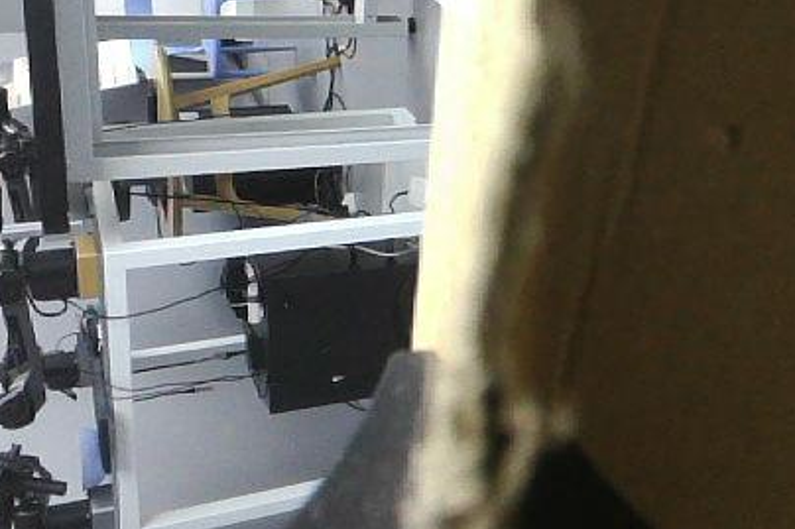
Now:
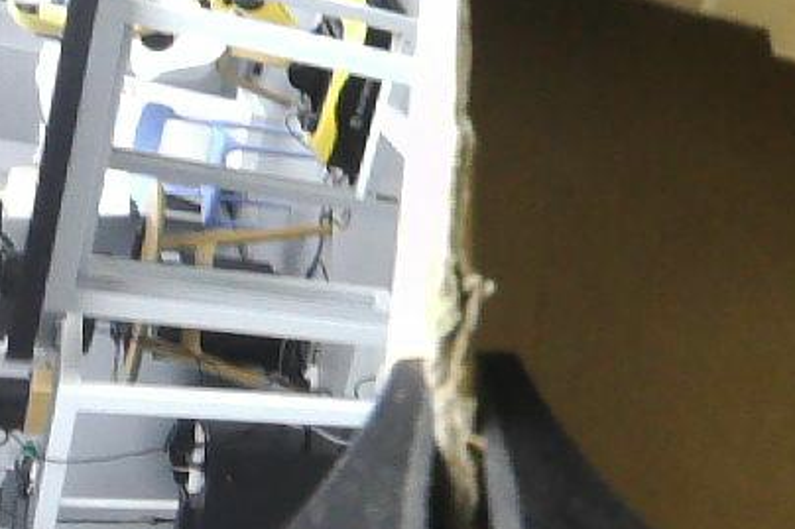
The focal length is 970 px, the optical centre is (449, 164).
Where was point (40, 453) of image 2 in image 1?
[101, 313]
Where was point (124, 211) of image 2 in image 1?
[132, 79]
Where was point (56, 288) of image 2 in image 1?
[75, 160]
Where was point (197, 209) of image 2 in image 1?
[204, 65]
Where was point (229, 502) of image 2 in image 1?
[291, 327]
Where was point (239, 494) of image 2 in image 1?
[299, 318]
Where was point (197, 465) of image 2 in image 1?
[254, 298]
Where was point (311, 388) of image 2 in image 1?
[350, 212]
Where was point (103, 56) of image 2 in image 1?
out of view
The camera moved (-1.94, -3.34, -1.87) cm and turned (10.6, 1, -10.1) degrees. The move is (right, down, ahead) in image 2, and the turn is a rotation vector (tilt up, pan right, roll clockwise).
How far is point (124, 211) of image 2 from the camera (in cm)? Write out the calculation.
Same point in image 1: (132, 79)
Lens distortion: small
Without the rotation = (132, 79) rotated by (-10.6, -1, 10.1) degrees = (119, 202)
Disparity in y = 202 - 211 = -9 px, too small to triangulate
Depth ~ 357.4 cm
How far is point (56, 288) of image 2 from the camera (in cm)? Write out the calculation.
Same point in image 1: (75, 160)
Lens distortion: small
Without the rotation = (75, 160) rotated by (-10.6, -1, 10.1) degrees = (42, 272)
Disparity in y = 272 - 288 = -16 px
Pixels from centre = 272 - 164 = 108 px
Depth = (focal length * move down - pixels from centre * move ahead) / disparity = (970 * (-3.34) - 108 * (-1.87)) / (-16) = (-3239.8 - (-201.96)) / (-16) = -3037.84 / (-16) = 189.9 cm
